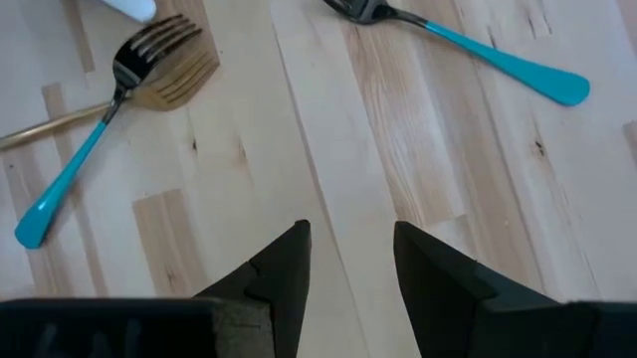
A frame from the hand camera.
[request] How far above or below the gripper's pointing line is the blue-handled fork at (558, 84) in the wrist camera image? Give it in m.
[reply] 0.041 m up.
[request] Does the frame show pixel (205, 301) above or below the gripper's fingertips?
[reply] Below.
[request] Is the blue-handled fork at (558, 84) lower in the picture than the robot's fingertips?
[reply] No.
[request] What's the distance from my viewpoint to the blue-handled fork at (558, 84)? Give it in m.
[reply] Approximately 0.207 m.
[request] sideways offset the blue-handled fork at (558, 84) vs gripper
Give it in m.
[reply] 0.140 m to the right.
